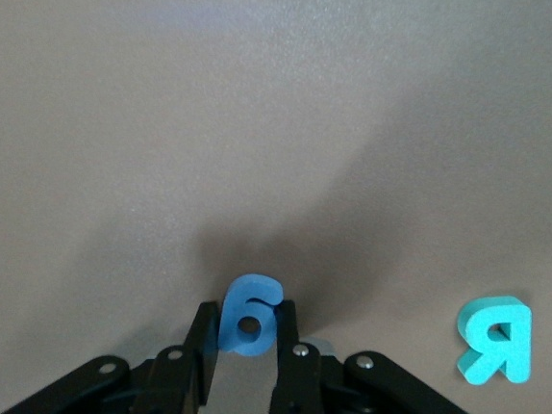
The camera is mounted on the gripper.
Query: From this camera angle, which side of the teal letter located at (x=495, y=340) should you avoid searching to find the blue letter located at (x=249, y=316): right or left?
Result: right
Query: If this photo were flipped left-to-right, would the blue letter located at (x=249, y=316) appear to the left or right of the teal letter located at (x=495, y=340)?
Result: right
